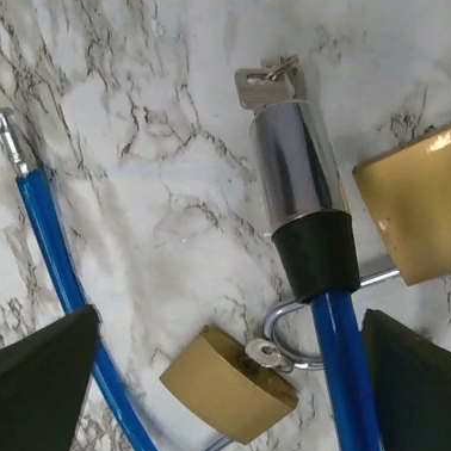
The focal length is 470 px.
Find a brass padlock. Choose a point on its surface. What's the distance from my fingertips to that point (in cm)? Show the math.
Where the fingertips would meet: at (230, 321), depth: about 14.9 cm
Brass padlock: at (235, 394), depth: about 25.4 cm
Ahead = object depth - fingertip depth = 25.4 - 14.9 = 10.5 cm
Right of the fingertips: about -0.2 cm
Down from the fingertips: about 5.3 cm
Straight-line distance = sqrt(ahead^2 + right^2 + down^2) = sqrt(10.5^2 + (-0.2)^2 + 5.3^2) = 11.8 cm
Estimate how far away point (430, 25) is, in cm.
16.7
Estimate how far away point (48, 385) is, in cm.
11.7
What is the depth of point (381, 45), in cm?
17.5
